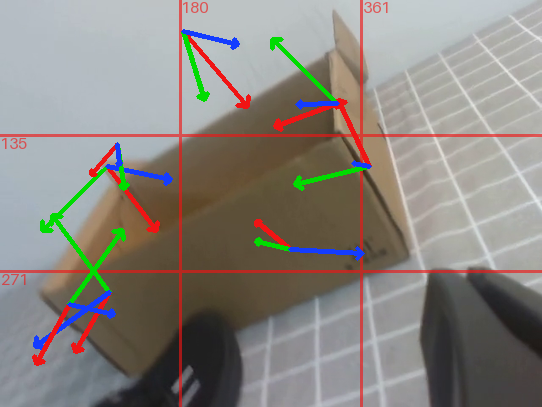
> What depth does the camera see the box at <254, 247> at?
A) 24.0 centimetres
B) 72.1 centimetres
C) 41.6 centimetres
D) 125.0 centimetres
C
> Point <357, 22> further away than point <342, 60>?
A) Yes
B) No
A
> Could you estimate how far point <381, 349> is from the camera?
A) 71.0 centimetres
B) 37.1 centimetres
B
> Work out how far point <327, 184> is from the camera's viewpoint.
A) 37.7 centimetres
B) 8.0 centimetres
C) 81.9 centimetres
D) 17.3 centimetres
A
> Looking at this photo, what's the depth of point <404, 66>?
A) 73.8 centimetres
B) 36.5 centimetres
A
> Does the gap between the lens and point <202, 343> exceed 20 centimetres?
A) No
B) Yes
B
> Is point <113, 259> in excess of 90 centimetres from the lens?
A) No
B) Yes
A
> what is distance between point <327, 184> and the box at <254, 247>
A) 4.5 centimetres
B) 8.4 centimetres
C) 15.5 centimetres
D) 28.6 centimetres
B
